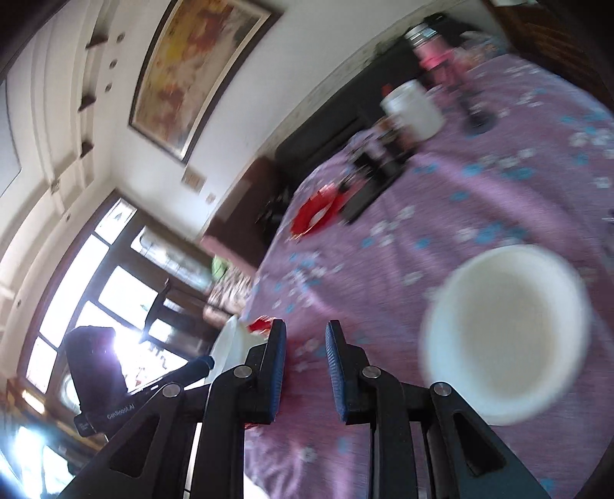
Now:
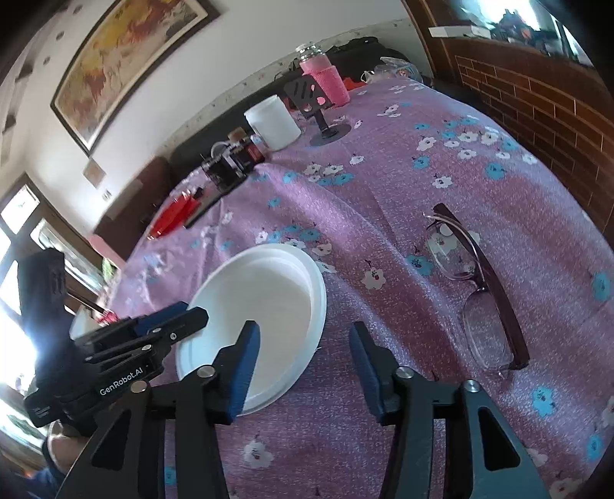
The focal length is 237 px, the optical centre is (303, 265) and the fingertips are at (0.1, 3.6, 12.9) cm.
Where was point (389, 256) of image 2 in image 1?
[599, 255]
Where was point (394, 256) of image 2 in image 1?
[601, 256]
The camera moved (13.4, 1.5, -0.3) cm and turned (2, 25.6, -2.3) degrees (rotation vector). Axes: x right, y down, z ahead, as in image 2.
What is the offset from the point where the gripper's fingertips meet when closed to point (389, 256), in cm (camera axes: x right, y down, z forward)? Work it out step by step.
In image 1: (599, 255)
Lens distortion: too large to triangulate
Depth by eye ≈ 18.3 cm
Right of the camera ≈ 7.0 cm
Down from the camera ≈ -0.7 cm
Offset = (right, down, depth) − fingertips = (7.0, -0.7, 18.3) − (0.1, 3.6, 12.9) = (6.9, -4.3, 5.4) cm
Between the fingers? no
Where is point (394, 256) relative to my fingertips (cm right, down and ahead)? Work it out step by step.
In image 1: (601, 256)
Lens distortion: too large to triangulate
Depth by eye ≈ 17.9 cm
Right of the camera ≈ 7.3 cm
Down from the camera ≈ -0.7 cm
Offset = (right, down, depth) − fingertips = (7.3, -0.7, 17.9) − (0.1, 3.6, 12.9) = (7.2, -4.3, 5.0) cm
Between the fingers? no
